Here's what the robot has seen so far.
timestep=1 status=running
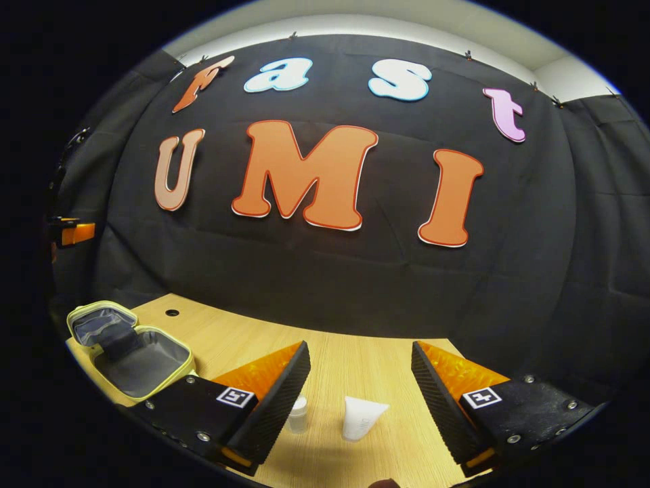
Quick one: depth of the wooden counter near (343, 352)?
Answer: It's roughly 54.3cm from the lens.
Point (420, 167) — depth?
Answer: Close to 49.4cm.
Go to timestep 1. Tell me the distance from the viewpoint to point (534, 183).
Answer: Roughly 43.8cm from the viewpoint.
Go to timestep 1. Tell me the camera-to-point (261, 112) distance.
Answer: I'd say 52.3cm.
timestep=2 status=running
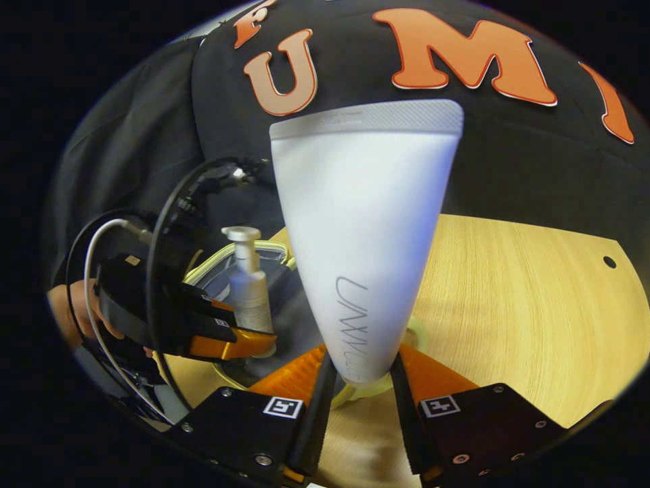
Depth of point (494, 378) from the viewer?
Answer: Around 17.3cm.
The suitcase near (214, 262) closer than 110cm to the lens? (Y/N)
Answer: Y
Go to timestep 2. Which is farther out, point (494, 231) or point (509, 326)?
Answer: Point (494, 231) lies farther out.
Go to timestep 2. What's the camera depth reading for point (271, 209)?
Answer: Approximately 80.4cm.
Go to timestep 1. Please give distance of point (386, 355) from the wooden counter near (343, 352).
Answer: roughly 12.4cm
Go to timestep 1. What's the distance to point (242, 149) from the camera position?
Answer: Around 54.9cm.
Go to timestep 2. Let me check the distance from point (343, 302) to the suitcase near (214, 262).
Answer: Somewhere around 50.1cm.
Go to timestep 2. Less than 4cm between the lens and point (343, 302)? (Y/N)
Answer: N
